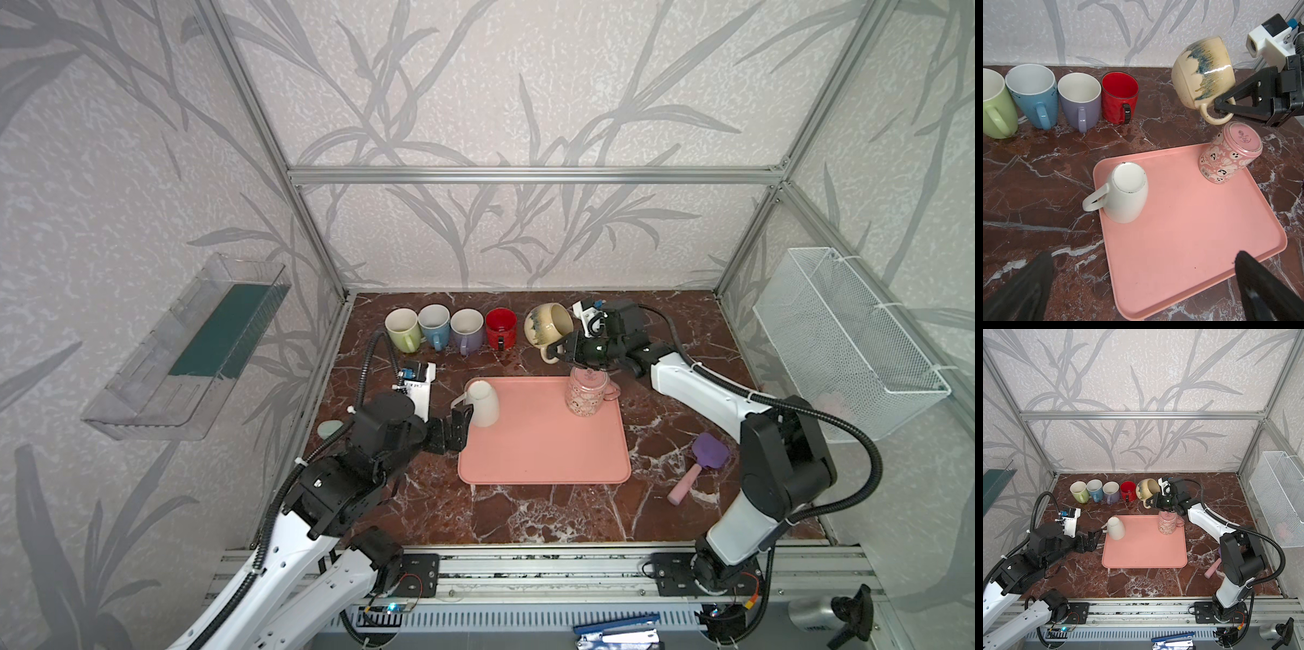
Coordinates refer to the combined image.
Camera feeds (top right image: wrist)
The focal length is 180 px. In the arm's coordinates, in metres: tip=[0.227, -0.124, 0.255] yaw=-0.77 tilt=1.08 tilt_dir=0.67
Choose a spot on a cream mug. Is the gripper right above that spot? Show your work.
Cream mug: pixel (1202, 70)
Spot straight below the gripper: (1112, 281)
Error right in the picture ≈ 0.095 m
Error up in the picture ≈ 0.244 m
Picture right, in the arm's axes = (cos(yaw), sin(yaw)) = (cos(-0.77), sin(-0.77)) = (0.718, -0.696)
Picture up, in the arm's axes = (-sin(yaw), cos(yaw)) = (0.696, 0.718)
Move = error right · picture right + error up · picture up = 0.095 · (0.718, -0.696) + 0.244 · (0.696, 0.718) = (0.238, 0.109) m
Target = tip + move = (0.227, -0.124) + (0.238, 0.109) = (0.465, -0.015) m
Distance to move = √(0.238² + 0.109²) = 0.262 m
Lined up (within 0.02 m)? 0.262 ≥ 0.02, so no
